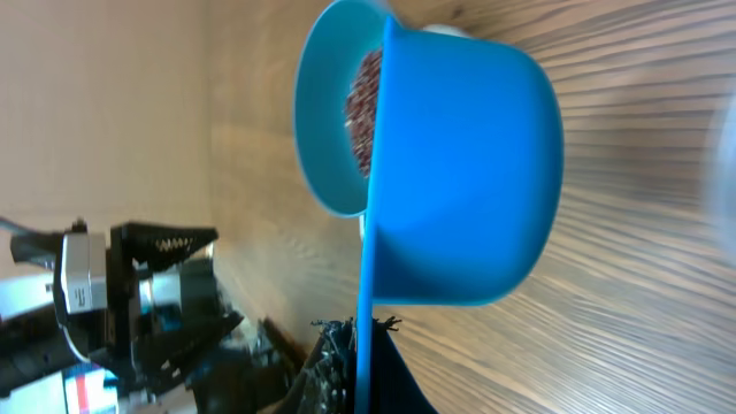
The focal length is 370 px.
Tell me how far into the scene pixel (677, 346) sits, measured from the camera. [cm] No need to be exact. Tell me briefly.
That's 21 cm.
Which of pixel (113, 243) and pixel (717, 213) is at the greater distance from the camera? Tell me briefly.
The more distant is pixel (113, 243).
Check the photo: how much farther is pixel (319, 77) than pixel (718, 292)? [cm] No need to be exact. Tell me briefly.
It's 15 cm farther away.
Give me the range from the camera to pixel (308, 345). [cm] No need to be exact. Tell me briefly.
Around 60 cm.
